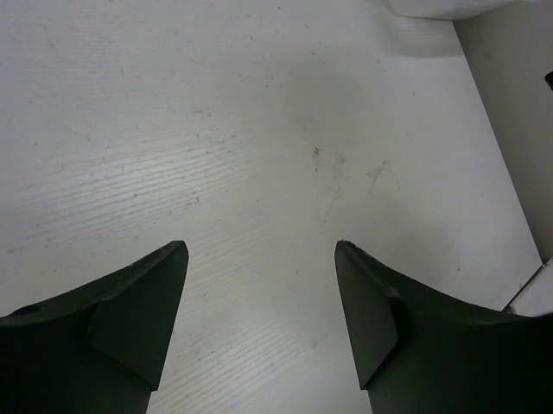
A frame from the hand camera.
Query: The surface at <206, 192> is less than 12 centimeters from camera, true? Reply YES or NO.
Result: NO
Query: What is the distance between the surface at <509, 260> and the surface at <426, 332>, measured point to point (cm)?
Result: 52.8 centimeters
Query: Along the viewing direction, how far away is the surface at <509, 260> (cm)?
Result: 48.2 centimeters
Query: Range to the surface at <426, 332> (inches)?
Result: 2.5 inches
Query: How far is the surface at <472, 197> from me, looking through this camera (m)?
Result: 0.458 meters
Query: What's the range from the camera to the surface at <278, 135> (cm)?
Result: 30.2 centimeters
